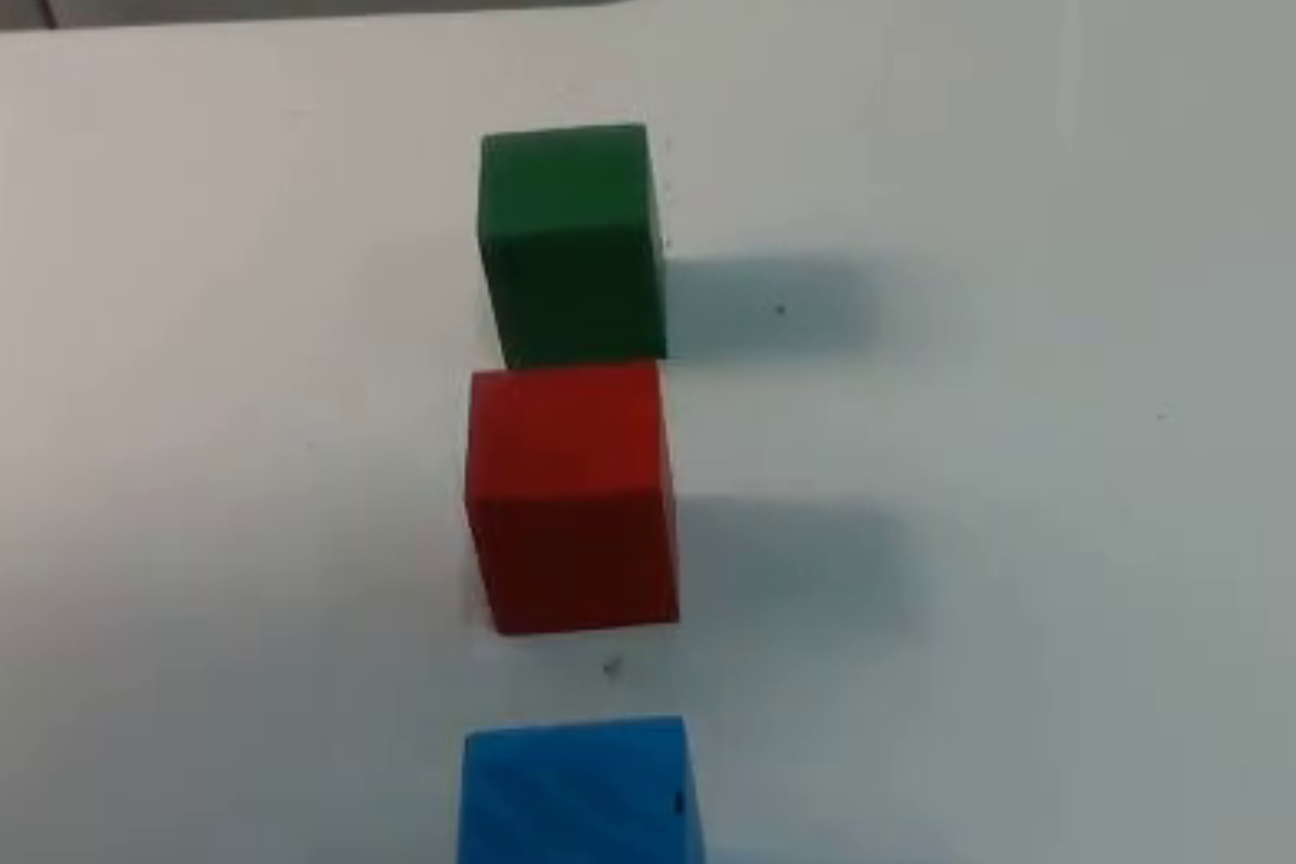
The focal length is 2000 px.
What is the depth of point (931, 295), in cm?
61.6
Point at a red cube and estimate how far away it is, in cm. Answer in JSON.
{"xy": [572, 512], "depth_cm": 49.5}
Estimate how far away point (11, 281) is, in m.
0.65
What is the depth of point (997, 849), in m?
0.48
